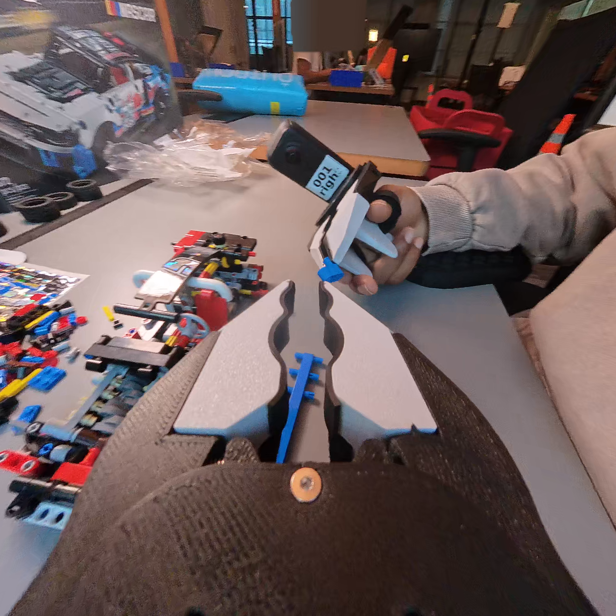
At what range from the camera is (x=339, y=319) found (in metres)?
0.10

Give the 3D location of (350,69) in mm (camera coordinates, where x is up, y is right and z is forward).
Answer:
(2047, 362, 2217)

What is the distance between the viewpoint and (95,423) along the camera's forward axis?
14.6cm

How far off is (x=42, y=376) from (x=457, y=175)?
0.45 m

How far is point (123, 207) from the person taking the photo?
42.1 cm

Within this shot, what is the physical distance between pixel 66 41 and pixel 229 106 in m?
0.63

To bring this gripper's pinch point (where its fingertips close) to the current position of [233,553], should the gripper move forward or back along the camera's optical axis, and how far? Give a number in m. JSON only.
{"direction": "back", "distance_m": 0.111}

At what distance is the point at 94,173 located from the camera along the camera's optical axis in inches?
18.53

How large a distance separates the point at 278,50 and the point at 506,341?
3.04 m

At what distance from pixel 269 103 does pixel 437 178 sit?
88.1cm

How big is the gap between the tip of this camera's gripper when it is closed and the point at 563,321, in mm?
213

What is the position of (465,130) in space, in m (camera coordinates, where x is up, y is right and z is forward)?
(0.583, 0.518, 0.849)

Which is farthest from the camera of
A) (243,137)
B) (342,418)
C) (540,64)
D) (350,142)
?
(540,64)

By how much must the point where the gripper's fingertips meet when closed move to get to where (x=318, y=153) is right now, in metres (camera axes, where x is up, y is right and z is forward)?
(0.139, 0.010, 0.105)

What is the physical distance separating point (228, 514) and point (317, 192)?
29.4 centimetres

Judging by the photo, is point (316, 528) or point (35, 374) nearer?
point (316, 528)

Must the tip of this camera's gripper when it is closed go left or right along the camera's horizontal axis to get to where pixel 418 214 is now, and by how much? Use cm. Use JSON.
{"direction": "right", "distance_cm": 11.9}

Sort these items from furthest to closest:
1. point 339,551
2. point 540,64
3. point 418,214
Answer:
point 540,64
point 418,214
point 339,551

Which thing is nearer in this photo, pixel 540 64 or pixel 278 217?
pixel 278 217

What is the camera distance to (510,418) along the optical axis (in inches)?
7.41

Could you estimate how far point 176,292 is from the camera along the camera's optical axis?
17.2cm

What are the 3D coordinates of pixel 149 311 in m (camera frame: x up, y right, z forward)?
(-0.002, -0.099, 0.161)

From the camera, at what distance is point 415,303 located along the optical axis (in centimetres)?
27.7

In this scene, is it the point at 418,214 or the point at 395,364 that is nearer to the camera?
the point at 395,364

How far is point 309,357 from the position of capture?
0.21 meters

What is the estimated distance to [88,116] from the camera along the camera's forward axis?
435 millimetres

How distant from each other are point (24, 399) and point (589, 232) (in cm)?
55.1
